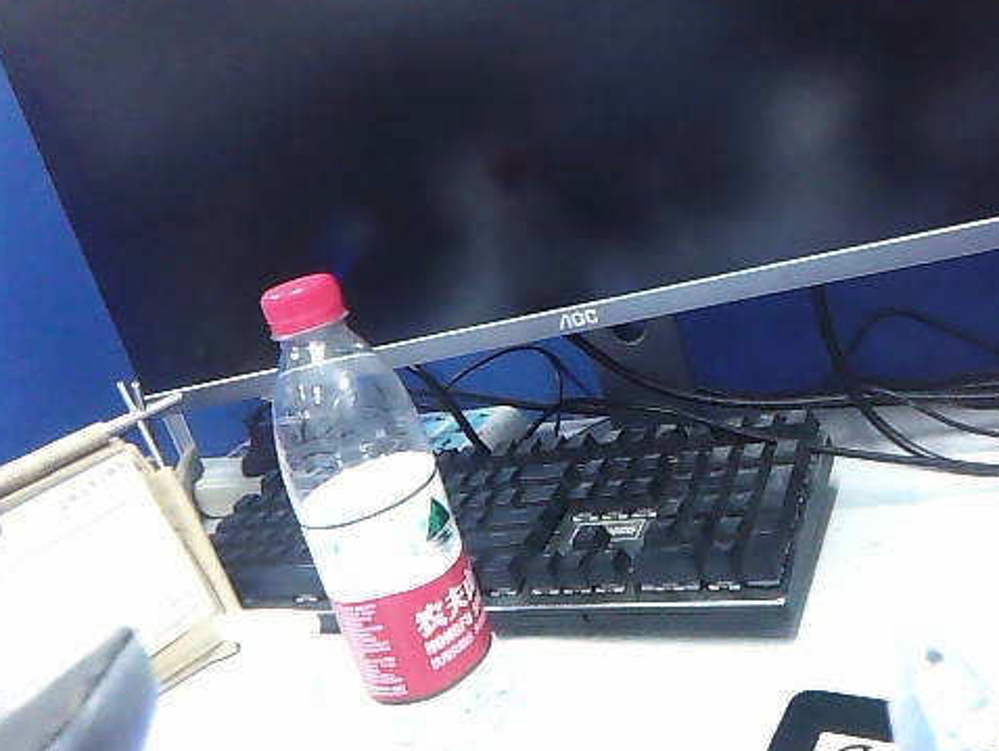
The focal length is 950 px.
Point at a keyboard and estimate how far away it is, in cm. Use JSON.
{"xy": [628, 521], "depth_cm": 51.7}
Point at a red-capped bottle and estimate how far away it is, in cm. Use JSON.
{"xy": [354, 450], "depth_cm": 40.3}
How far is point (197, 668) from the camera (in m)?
0.564
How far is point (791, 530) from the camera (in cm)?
46.2
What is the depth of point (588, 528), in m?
0.506
